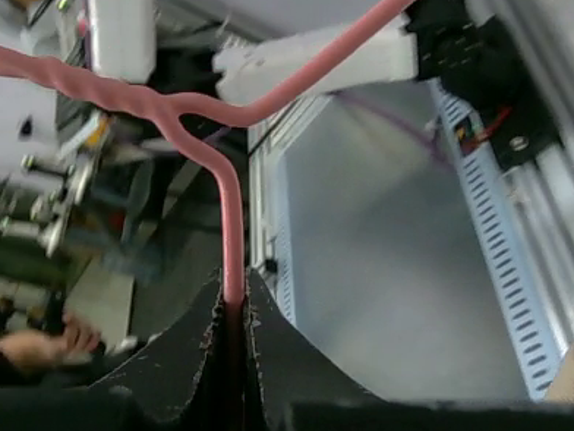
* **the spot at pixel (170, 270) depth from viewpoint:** 147.4 in
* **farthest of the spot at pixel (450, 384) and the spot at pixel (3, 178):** the spot at pixel (3, 178)
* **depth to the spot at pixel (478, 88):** 23.8 in
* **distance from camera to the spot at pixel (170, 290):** 142.6 in
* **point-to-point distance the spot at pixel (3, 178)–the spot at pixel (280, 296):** 123.8 in
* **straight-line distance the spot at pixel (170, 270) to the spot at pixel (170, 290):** 6.8 in
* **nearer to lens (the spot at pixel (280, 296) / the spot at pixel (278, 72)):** the spot at pixel (278, 72)
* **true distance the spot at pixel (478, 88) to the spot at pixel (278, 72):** 8.3 in
